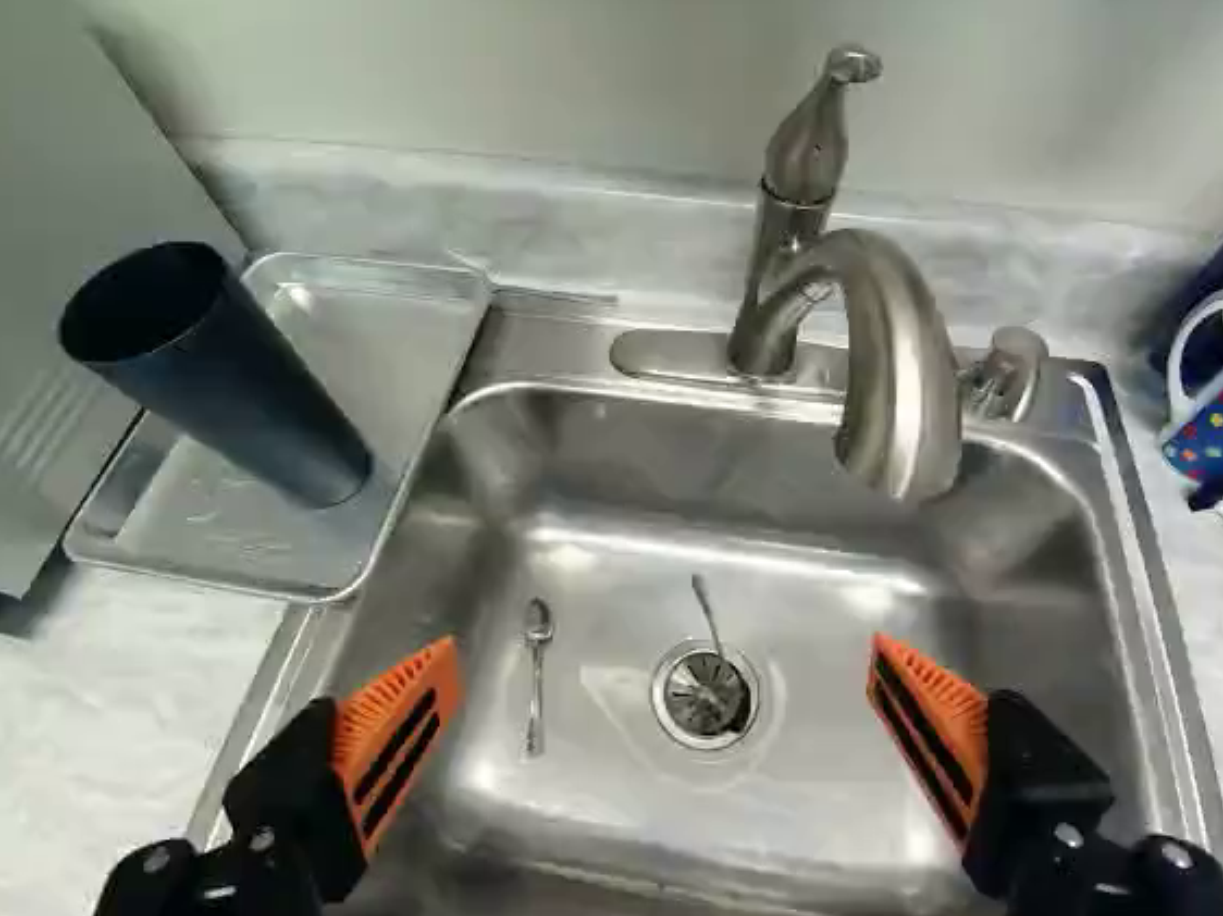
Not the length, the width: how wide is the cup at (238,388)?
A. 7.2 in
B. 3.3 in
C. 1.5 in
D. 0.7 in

B.

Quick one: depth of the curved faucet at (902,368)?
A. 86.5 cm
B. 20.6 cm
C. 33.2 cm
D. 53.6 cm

B.

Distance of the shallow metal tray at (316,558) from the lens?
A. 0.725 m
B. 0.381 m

B.

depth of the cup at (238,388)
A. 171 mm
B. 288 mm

B.

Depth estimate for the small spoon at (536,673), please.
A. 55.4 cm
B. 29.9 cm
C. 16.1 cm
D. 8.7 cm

A.

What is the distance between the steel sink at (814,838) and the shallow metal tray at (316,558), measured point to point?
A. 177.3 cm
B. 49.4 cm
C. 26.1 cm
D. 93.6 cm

B.

